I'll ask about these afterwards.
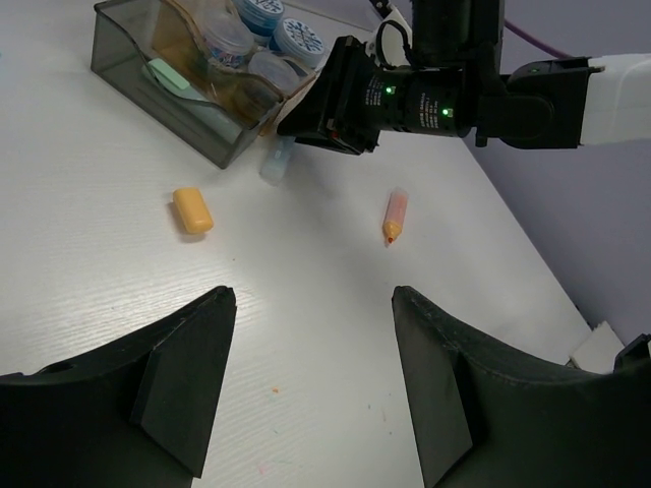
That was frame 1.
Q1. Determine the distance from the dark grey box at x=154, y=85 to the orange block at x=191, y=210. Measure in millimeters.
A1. approx. 128 mm

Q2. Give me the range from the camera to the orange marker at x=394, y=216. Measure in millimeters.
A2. approx. 496 mm

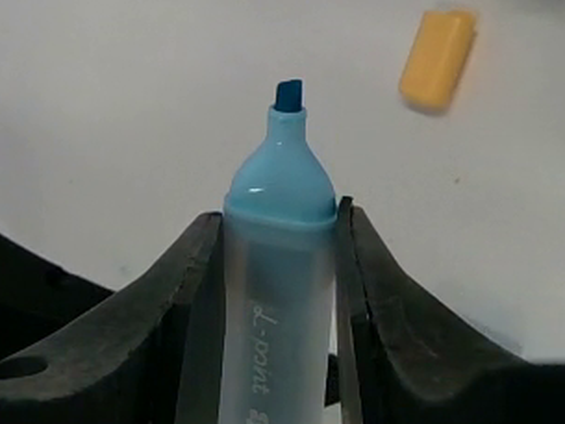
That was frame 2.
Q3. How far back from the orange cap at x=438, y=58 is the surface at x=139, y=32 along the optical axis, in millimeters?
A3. approx. 153 mm

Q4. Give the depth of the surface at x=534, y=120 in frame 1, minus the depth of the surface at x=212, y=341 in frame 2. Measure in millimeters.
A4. 183 mm

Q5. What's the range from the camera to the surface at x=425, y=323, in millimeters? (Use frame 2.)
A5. approx. 89 mm

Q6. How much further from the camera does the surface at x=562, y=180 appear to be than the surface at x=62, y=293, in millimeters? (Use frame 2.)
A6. approx. 90 mm

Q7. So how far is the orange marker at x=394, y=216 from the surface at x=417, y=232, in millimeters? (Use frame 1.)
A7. approx. 51 mm

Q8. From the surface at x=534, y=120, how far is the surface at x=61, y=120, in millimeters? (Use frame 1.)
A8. approx. 378 mm

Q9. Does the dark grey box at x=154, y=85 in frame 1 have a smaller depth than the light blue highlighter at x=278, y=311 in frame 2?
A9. no

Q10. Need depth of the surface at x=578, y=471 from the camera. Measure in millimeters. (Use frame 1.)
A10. approx. 46 mm

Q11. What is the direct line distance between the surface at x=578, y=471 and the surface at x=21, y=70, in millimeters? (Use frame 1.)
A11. approx. 437 mm

